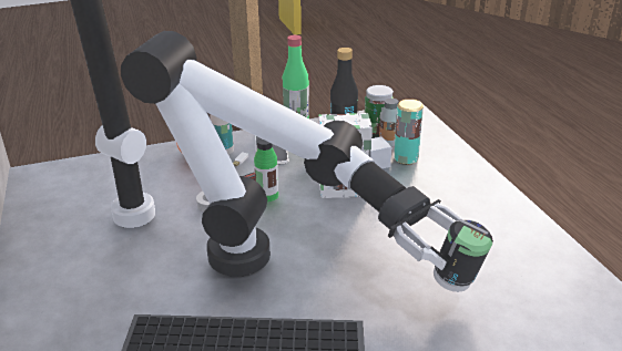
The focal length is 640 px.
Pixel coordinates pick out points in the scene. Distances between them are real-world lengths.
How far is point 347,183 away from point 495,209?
33.7 centimetres

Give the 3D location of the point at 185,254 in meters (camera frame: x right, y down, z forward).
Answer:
(-0.226, 0.142, 1.149)

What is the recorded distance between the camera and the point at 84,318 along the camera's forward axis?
1.01m

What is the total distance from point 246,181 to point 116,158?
0.25 m

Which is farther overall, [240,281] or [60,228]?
[60,228]

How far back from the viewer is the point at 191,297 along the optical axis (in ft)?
3.46

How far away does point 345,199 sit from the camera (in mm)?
1294

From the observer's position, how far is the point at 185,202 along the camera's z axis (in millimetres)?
1290

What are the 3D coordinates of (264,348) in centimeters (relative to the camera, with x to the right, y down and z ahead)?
(-6.8, 25.3, 94.3)

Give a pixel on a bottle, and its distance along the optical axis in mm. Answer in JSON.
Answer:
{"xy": [266, 168], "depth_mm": 1248}

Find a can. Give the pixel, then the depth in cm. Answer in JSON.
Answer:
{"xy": [408, 132], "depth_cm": 135.9}

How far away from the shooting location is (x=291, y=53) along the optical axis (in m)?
1.44

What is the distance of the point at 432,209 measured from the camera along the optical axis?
1.06 metres

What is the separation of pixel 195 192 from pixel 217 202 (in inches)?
11.60

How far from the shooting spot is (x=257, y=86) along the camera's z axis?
2828mm

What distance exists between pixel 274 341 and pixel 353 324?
0.12m

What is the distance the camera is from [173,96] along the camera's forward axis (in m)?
0.97
